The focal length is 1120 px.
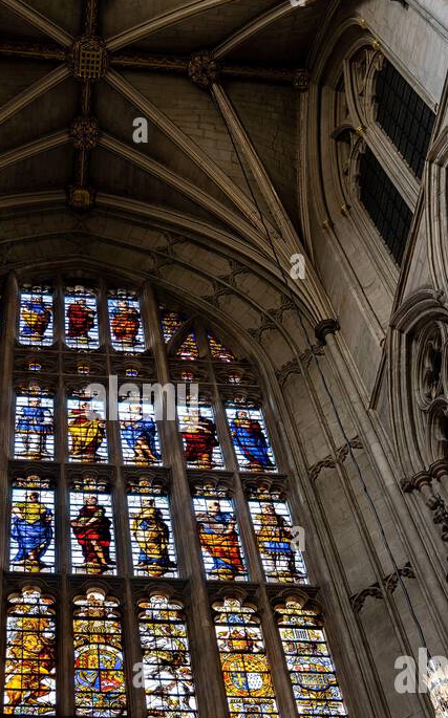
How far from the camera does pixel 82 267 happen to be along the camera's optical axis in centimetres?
2011

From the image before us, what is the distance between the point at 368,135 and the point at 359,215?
1147 mm

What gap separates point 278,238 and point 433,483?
708 cm

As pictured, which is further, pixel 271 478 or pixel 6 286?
pixel 6 286

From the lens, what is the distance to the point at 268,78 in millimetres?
19471

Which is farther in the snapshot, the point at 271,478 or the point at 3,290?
the point at 3,290

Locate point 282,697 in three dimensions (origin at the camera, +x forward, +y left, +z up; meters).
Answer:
(12.45, -0.67, -3.80)

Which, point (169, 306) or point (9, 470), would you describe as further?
point (169, 306)

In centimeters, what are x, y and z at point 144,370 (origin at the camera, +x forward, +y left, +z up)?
(1794, 127, -19)

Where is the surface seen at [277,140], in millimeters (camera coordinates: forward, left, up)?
(19715, -895, 3707)

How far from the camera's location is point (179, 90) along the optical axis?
19.9 metres

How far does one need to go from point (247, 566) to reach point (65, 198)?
29.0 ft

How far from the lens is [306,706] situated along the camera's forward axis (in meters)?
12.5

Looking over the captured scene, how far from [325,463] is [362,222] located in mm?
3823

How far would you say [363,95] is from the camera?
57.0 feet

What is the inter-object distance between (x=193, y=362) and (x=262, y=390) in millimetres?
1282

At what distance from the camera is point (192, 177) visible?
1999 cm

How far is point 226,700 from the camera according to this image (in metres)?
12.2

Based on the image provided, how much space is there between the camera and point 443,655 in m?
11.6

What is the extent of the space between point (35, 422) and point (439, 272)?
6.39 metres

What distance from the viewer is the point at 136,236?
20429 mm
